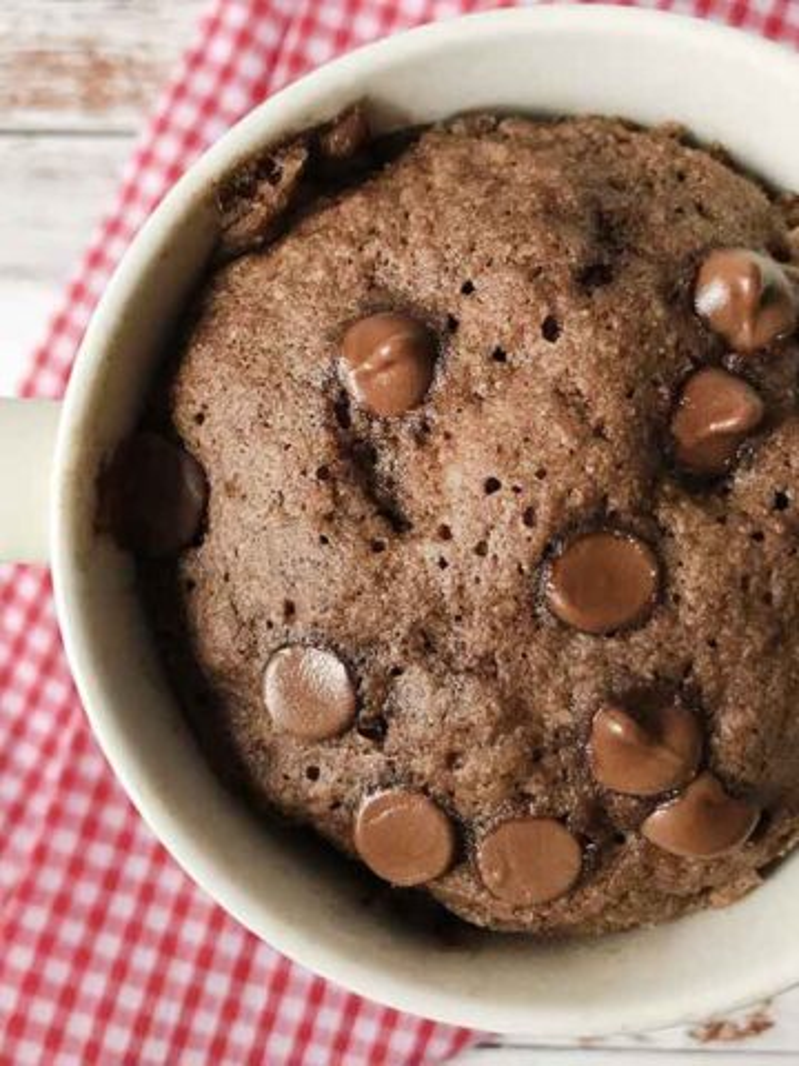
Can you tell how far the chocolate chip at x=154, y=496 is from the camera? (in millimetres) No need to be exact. 230 mm.
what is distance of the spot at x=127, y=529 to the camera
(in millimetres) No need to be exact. 231 mm.
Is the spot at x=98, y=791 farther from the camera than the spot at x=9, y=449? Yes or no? Yes.
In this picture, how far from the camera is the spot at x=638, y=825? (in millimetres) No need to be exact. 227 mm.
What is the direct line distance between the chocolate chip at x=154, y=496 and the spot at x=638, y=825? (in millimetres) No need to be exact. 54 mm.
